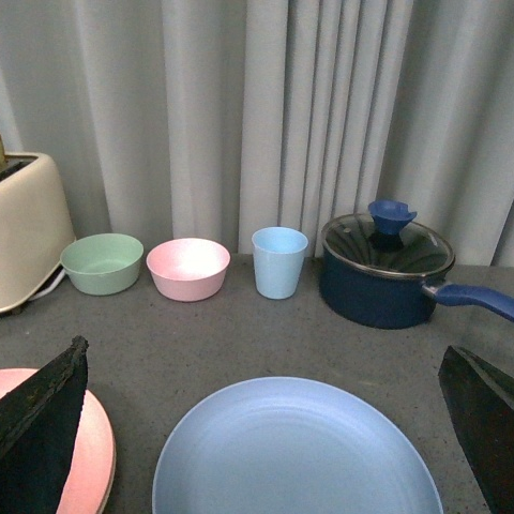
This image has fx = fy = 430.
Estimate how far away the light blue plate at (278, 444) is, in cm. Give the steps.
True size ≈ 21.3 cm
Opposite edges: (165, 445), (412, 445)
Size in pixels = 412 - 165 = 247 px
Distance = focal length * true size / size in pixels = 430 * 21.3 / 247 = 37.1 cm
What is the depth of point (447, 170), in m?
0.613
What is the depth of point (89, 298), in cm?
59.4
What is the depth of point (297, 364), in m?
0.489
